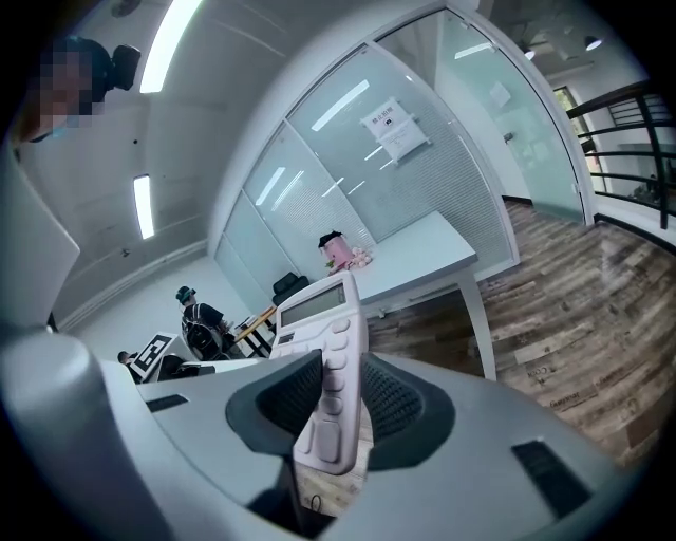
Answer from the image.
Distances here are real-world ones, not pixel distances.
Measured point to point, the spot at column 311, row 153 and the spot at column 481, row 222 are 1.67 m apart.
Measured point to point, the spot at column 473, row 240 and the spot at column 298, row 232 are 1.80 m apart.
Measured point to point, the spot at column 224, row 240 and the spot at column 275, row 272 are 1.41 m apart.
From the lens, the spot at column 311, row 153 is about 1.36 m away.
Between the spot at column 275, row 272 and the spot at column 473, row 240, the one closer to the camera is the spot at column 473, row 240.
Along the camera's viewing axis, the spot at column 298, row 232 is 1.85 m out.
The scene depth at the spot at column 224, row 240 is 2.66 m.
